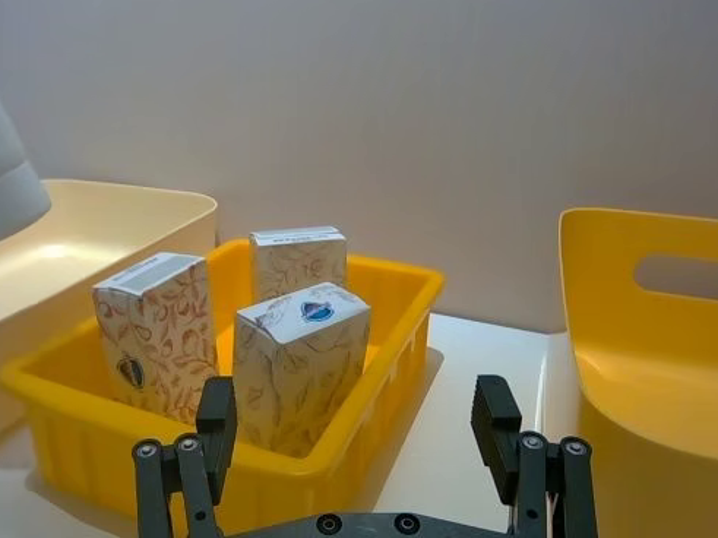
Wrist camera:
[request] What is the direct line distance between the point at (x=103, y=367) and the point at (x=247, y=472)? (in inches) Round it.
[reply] About 6 in, straight-line.
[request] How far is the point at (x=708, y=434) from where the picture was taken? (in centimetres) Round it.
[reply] That's 39 cm.
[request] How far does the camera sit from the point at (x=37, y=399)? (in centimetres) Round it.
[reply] Depth: 26 cm.
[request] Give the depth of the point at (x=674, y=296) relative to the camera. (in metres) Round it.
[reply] Roughly 0.44 m.
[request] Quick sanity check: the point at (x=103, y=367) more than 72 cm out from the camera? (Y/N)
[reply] N
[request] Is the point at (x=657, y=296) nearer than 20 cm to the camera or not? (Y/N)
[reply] N
